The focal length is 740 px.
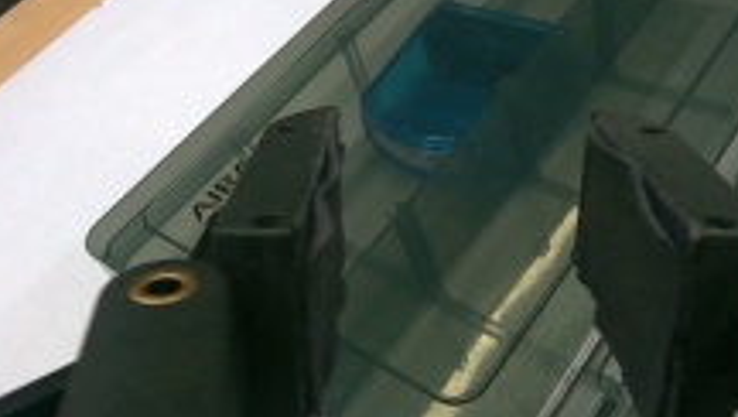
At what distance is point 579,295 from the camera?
0.196m

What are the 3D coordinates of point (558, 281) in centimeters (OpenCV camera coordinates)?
(5.2, 2.0, 20.1)

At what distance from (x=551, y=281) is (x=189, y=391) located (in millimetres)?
151

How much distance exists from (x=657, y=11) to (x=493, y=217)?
10.1cm

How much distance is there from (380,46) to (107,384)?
19.5 centimetres

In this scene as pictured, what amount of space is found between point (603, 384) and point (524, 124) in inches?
3.90

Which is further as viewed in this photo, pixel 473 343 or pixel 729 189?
pixel 473 343

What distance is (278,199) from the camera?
0.087 meters

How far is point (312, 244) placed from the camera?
88 mm

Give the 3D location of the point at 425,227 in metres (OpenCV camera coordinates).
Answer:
(0.015, 0.005, 0.190)

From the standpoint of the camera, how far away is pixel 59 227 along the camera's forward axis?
0.276m

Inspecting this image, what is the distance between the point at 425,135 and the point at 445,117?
1.4 cm

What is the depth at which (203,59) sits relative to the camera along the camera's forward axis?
316mm

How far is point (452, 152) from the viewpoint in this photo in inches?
7.38

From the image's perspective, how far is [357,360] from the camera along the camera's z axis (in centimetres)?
19.2

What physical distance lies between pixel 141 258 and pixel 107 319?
0.130m

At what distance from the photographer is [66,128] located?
0.313 m

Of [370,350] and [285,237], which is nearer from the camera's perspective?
[285,237]

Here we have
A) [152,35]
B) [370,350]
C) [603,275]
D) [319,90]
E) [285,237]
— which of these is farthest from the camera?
[152,35]

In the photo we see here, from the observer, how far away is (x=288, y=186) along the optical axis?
0.298 feet

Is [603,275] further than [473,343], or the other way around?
[473,343]

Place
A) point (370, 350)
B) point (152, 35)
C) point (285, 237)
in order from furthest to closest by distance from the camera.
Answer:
point (152, 35)
point (370, 350)
point (285, 237)

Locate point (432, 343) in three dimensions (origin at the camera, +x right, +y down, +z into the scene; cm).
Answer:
(1.7, 3.6, 20.0)
